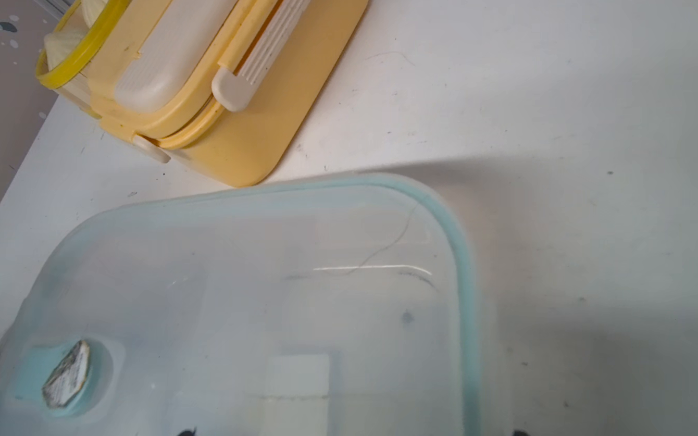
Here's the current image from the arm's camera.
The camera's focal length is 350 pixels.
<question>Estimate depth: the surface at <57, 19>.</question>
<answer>Its depth is about 65.4 cm.</answer>
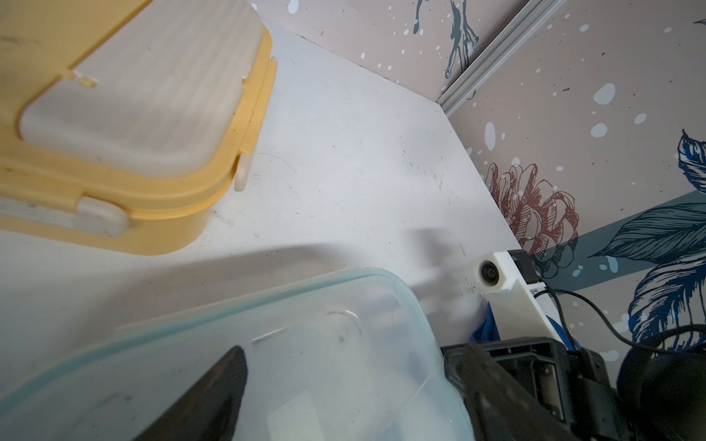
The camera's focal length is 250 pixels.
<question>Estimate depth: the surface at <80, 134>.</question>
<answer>Its depth is about 8.9 cm.</answer>
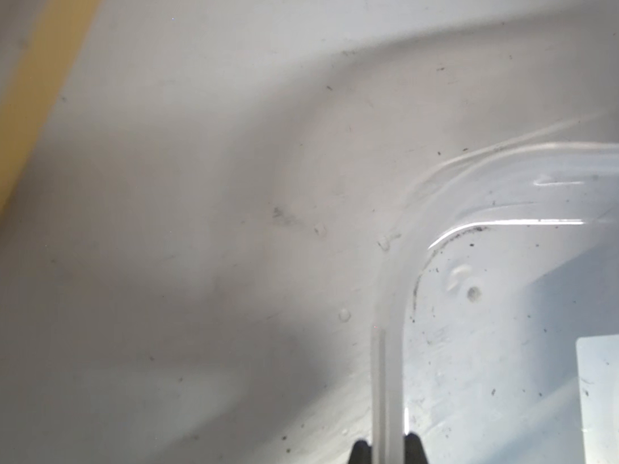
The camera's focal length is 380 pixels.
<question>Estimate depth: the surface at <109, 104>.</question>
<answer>Its depth is about 10.3 cm.</answer>
